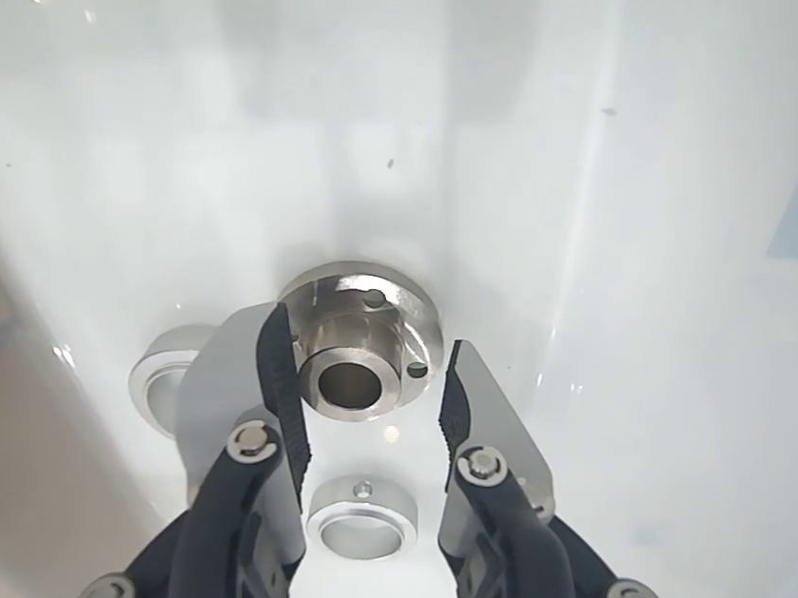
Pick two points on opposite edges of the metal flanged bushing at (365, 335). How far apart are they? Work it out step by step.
True size ≈ 4.6 cm
Opposite edges: (349, 262), (383, 413)
Size in the image = √((383 - 349)² + (413 - 262)²) = 155 px
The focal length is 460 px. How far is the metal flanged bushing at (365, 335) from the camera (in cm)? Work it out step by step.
Depth = focal length × true size / size in the image = 460 × 4.6 / 155 = 13.7 cm
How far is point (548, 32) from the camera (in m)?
0.10
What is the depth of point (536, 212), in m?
0.12
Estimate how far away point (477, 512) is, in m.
0.08
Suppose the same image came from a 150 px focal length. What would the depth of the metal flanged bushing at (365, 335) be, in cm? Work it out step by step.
Depth = focal length × true size / size in the image = 150 × 4.6 / 155 = 4.5 cm
